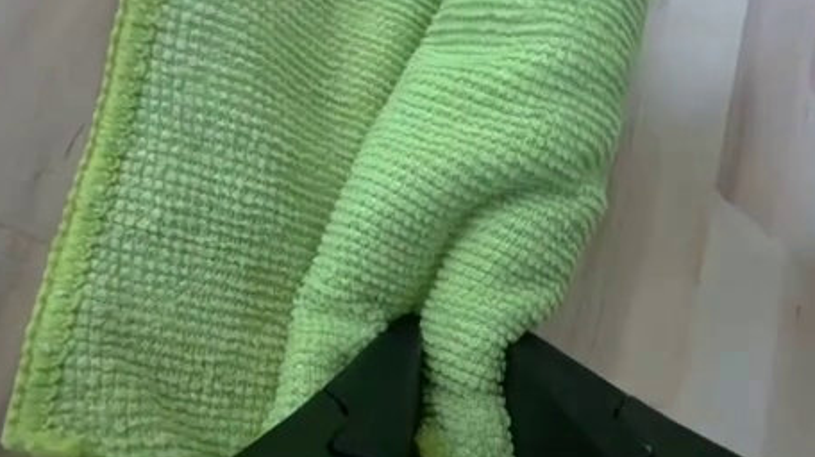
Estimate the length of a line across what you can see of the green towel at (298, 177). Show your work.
Physical size ≈ 8.3 cm
Opposite edges: (94, 122), (577, 253)
Size in the image = √((577 - 94)² + (253 - 122)²) = 500 px
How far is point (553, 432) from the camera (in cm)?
7.3
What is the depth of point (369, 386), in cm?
7.6
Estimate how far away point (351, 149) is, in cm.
11.2
